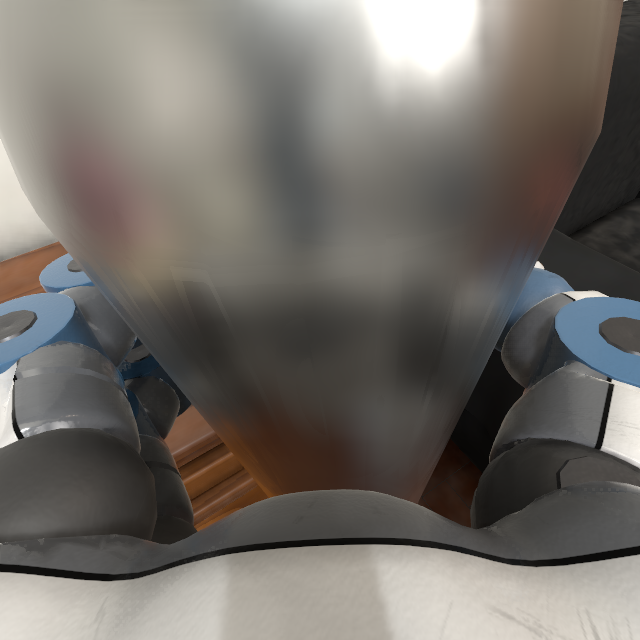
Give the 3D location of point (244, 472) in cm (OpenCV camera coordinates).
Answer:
(-6.9, 14.0, 33.9)

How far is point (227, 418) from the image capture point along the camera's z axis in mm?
68

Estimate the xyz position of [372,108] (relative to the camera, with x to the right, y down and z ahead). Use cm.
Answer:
(0.4, -1.5, 2.6)

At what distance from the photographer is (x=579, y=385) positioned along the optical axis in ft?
0.207

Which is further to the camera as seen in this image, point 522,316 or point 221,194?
point 522,316

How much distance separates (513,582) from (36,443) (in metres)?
0.057

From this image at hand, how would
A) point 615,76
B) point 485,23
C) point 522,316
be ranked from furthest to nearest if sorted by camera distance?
point 615,76 → point 522,316 → point 485,23

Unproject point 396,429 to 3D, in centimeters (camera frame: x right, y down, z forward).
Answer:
(1.4, 2.0, 6.8)

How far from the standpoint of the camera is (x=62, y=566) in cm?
3.7

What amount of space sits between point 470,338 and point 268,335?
0.098ft

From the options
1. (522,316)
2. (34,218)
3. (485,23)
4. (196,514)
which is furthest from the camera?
(34,218)

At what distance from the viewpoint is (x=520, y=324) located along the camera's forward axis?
0.085m

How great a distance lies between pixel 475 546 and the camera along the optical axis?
37 mm

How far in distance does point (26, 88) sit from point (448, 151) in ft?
0.114

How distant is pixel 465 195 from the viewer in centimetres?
3.2

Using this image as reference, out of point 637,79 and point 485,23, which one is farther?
point 637,79

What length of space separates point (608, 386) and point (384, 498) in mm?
46

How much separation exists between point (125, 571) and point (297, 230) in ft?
0.128

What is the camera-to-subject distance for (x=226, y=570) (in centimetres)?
3.2

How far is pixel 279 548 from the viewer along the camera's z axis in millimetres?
32

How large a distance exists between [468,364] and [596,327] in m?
0.033

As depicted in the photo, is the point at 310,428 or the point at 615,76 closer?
the point at 310,428

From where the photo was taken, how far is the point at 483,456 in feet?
2.344
